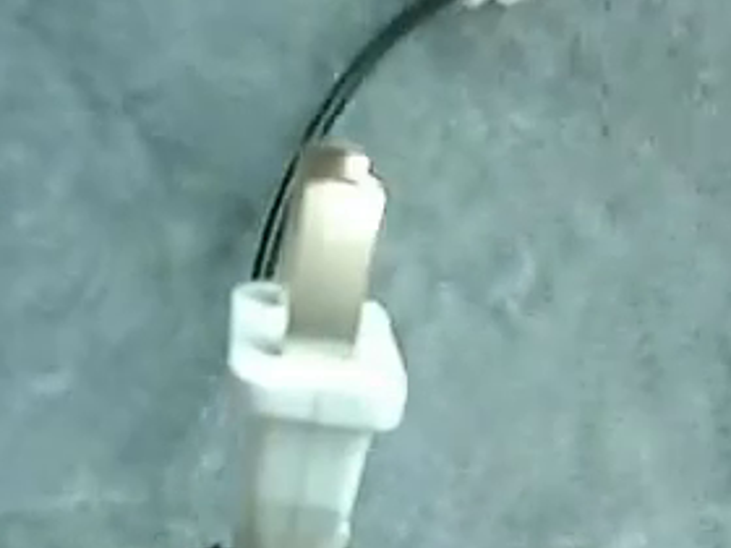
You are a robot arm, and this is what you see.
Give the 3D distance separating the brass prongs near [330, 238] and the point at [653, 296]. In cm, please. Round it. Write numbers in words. fifteen centimetres
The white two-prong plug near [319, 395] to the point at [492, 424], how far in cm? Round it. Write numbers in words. thirteen centimetres
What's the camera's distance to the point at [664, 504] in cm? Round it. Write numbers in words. twenty-three centimetres
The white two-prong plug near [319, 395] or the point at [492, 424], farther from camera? the point at [492, 424]
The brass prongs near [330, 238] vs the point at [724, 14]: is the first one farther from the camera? nope
